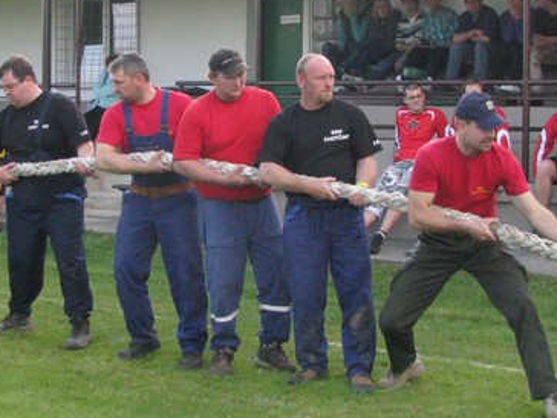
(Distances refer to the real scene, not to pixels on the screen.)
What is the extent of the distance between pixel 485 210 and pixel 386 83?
6.67m

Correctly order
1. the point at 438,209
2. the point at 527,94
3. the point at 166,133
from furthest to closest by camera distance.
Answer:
the point at 527,94
the point at 166,133
the point at 438,209

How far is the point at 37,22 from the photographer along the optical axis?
21297mm

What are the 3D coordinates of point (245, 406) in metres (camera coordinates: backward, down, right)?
(-7.40, 1.29, -0.22)

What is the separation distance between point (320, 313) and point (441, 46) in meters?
8.27

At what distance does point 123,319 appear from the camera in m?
10.3

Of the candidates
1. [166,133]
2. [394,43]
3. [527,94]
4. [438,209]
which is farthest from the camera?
[394,43]

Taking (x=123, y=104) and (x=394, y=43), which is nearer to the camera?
(x=123, y=104)

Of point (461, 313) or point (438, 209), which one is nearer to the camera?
point (438, 209)

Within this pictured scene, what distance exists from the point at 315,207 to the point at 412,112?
555cm

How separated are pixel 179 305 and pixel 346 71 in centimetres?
809

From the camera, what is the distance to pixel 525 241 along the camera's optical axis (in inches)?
274

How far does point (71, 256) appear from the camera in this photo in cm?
932

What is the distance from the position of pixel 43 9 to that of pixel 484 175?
1205cm

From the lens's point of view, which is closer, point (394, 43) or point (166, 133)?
point (166, 133)

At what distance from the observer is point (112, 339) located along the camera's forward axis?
953 centimetres

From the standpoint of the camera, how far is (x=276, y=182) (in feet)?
25.7

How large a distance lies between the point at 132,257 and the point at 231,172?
1.22 meters

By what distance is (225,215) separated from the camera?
27.4 feet

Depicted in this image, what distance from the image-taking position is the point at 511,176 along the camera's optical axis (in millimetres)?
7350

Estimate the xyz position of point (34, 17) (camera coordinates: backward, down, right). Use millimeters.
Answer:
(-21306, -3707, -4734)

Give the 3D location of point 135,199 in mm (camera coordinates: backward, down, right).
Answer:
(-8759, -74, -1128)

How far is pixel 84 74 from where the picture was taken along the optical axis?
2096 cm
